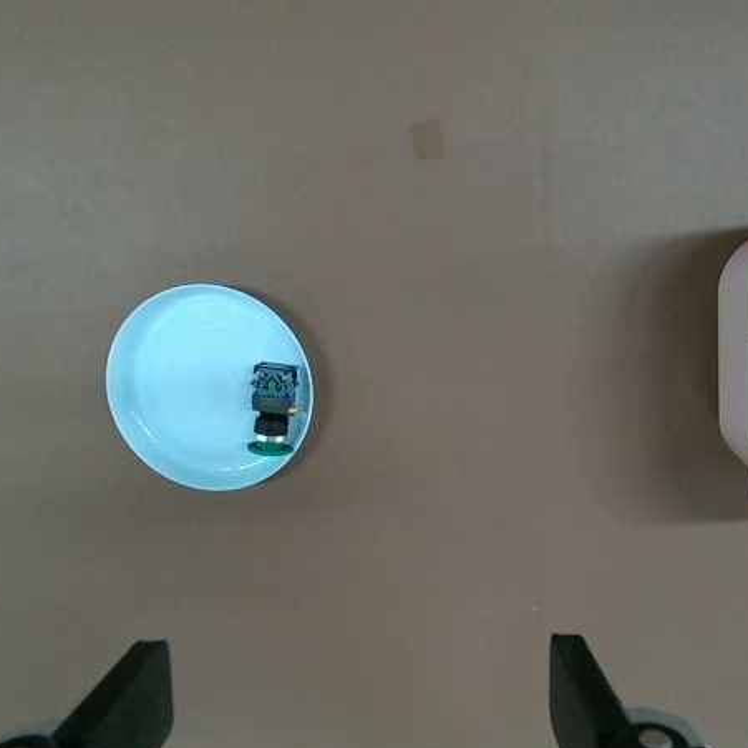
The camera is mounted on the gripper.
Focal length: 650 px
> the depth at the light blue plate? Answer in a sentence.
Seen from the camera, the light blue plate lies at a depth of 0.577 meters.
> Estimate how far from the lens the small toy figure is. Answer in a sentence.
The distance between the camera and the small toy figure comes out to 0.551 meters.
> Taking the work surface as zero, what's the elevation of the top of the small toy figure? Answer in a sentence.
The top of the small toy figure is 0.032 meters above the work surface.
